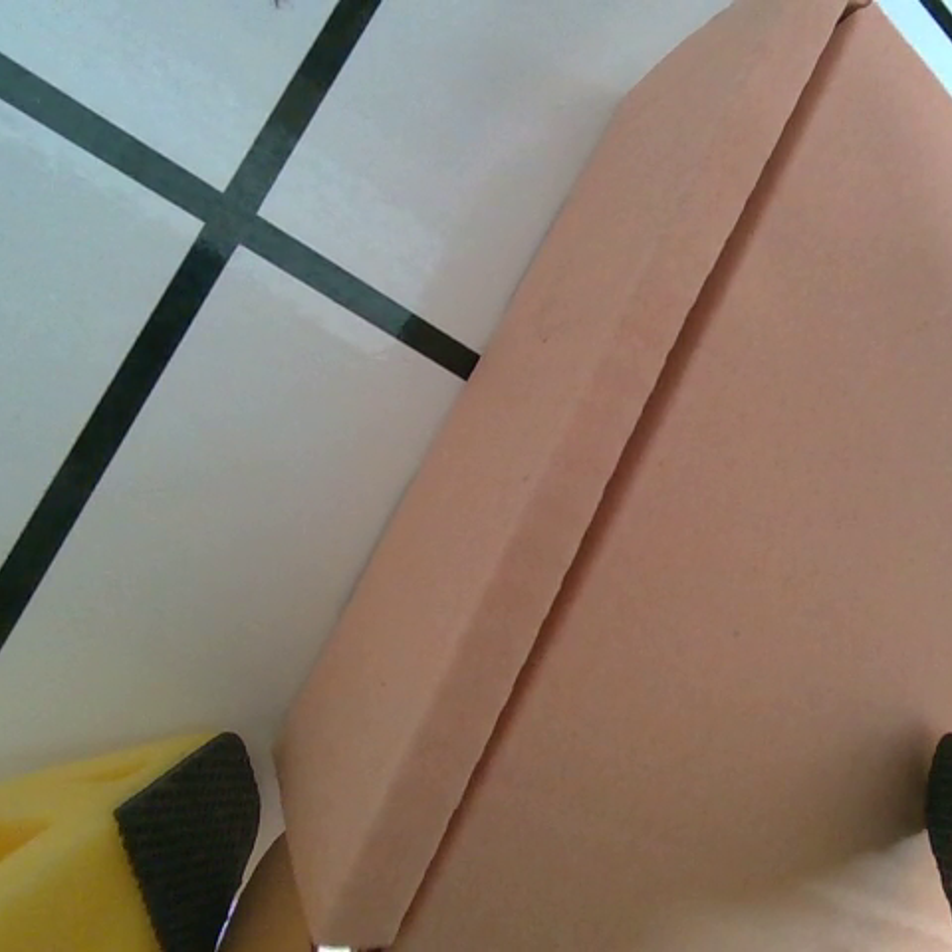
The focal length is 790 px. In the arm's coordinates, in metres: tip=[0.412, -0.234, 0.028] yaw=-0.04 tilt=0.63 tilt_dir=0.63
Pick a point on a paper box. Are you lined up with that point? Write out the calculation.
Paper box: at (814, 475)
Going straight down, the gripper lands at: (587, 766)
Error right in the picture ≈ 0.019 m
Error up in the picture ≈ 0.035 m
Picture right, in the arm's axes = (cos(yaw), sin(yaw)) = (cos(-0.04), sin(-0.04)) = (0.999, -0.040)
Picture up, in the arm's axes = (-sin(yaw), cos(yaw)) = (0.040, 0.999)
Move = error right · picture right + error up · picture up = 0.019 · (0.999, -0.040) + 0.035 · (0.040, 0.999) = (0.020, 0.034) m
Target = tip + move = (0.412, -0.234) + (0.020, 0.034) = (0.432, -0.200) m
Distance to move = √(0.020² + 0.034²) = 0.039 m
Lined up (within 0.02 m)? 0.039 ≥ 0.02, so no
